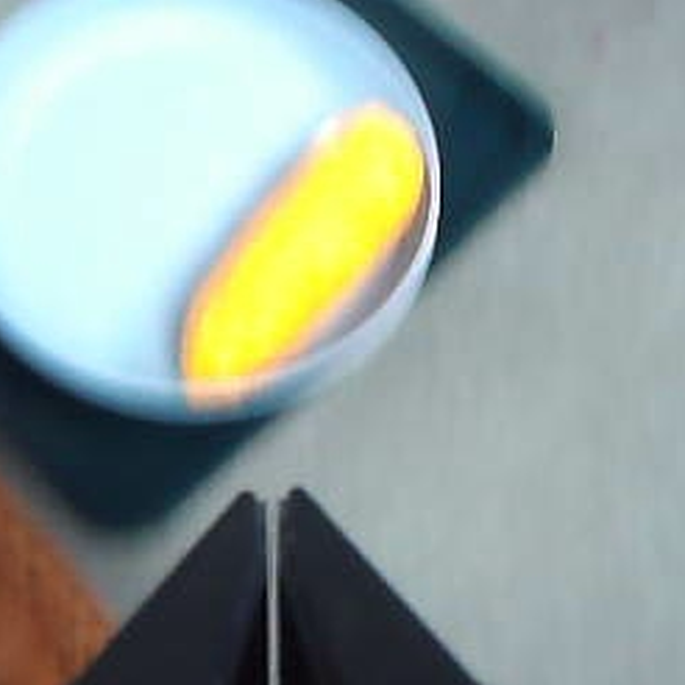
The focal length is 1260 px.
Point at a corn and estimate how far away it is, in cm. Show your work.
Position in the image: (329, 221)
Opposite edges: (190, 389), (410, 127)
Apparent span = √((410 - 190)² + (389 - 127)²) = 342 px
True span ≈ 13.9 cm
Depth = focal length × true span / apparent span = 1260 × 13.9 / 342 = 51.2 cm
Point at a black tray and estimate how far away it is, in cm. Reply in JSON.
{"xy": [121, 469], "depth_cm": 47.0}
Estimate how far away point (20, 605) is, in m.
0.39
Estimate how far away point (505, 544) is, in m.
0.47
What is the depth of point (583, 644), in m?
0.45
